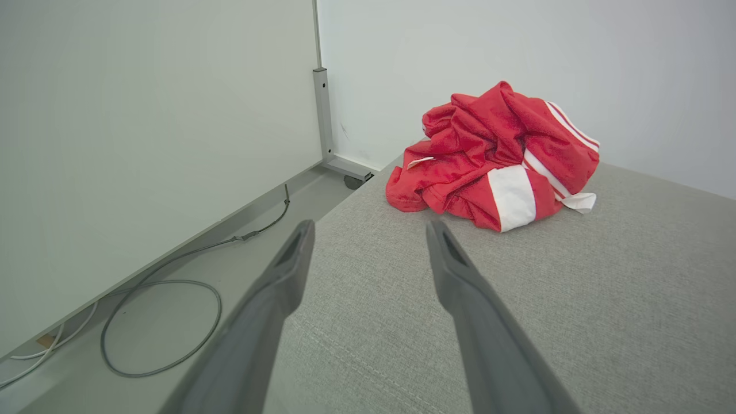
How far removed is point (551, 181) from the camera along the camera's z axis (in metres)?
0.279

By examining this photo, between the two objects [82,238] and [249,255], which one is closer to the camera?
[82,238]

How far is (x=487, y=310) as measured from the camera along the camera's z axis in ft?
0.224

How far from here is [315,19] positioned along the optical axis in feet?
2.482

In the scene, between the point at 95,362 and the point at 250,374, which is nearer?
the point at 250,374

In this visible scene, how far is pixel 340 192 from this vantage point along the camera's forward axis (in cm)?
97.6

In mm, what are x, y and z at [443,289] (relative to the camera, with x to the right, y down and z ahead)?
(23, 27, 84)

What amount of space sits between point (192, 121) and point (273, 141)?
23.0 centimetres

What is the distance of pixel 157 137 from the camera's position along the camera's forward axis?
523 millimetres

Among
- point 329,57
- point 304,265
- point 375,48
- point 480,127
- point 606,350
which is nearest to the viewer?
point 304,265

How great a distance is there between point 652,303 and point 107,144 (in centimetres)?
74.0

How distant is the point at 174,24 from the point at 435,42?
1.742 feet

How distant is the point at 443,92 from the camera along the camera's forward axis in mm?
693

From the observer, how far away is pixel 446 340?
0.707 ft

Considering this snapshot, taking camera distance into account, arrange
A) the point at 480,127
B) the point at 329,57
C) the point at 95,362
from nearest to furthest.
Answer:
the point at 480,127
the point at 95,362
the point at 329,57

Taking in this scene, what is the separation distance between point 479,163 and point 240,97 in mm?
572

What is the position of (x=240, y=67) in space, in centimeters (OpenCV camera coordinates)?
(-28.2, -29.5, 61.9)

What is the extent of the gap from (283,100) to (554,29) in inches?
24.93

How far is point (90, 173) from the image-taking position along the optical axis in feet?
1.476

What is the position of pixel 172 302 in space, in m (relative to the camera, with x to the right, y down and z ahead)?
(-0.445, 0.235, 0.628)

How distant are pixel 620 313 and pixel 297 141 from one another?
81.4cm

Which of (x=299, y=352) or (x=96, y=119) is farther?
(x=96, y=119)

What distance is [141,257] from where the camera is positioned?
566 millimetres
